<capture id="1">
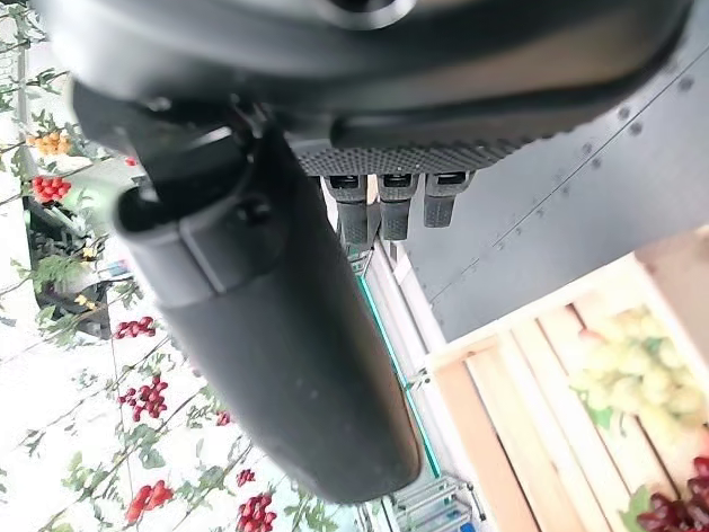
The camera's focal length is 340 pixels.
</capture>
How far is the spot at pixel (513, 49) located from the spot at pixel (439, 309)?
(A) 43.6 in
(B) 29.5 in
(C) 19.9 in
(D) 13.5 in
B

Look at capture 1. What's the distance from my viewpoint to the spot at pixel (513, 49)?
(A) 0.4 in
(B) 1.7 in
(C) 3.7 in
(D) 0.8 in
B

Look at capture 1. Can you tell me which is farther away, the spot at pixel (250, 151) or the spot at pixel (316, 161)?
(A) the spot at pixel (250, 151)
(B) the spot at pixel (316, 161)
B

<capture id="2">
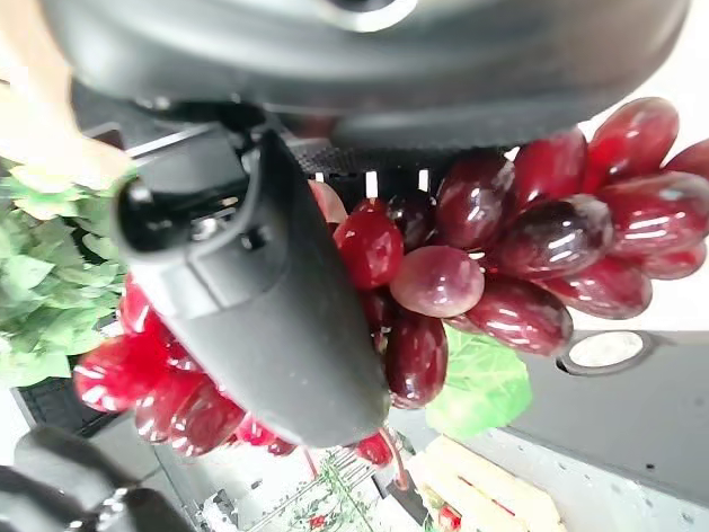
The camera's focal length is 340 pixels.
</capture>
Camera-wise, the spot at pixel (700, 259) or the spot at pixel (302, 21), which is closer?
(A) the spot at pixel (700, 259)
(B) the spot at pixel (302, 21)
B

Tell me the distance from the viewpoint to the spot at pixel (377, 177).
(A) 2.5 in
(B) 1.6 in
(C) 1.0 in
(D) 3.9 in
D

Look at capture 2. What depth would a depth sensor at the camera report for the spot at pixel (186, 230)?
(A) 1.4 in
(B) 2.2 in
B

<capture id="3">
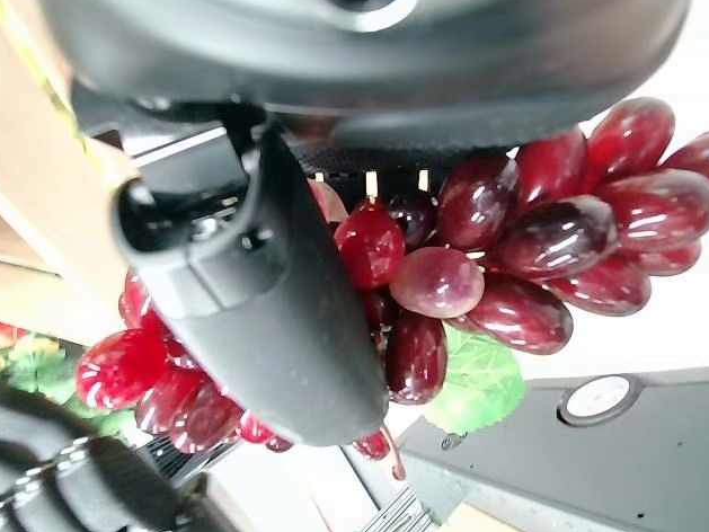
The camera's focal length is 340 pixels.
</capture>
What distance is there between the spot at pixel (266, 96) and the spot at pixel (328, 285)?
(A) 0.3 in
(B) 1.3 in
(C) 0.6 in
B

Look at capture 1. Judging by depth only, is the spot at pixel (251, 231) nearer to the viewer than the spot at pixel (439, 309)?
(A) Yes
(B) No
A

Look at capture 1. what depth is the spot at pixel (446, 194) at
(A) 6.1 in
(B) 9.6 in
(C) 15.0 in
A

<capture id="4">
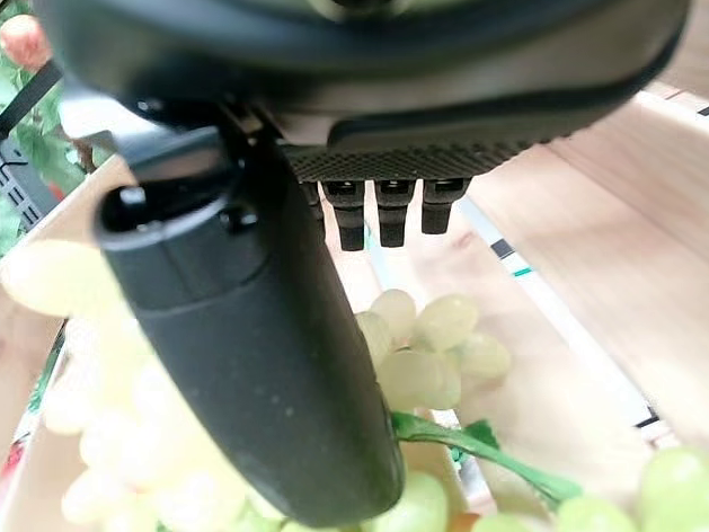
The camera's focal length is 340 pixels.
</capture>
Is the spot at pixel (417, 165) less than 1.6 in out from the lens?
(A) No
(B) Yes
A

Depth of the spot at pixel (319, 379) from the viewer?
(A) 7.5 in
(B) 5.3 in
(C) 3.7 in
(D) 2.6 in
D

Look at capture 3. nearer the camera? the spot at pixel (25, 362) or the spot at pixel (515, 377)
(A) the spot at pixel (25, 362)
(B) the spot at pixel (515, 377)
B

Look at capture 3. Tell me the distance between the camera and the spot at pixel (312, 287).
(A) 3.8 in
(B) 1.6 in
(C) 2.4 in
C

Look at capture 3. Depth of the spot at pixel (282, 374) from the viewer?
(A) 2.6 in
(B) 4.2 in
A

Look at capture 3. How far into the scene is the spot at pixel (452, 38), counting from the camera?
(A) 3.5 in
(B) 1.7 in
B

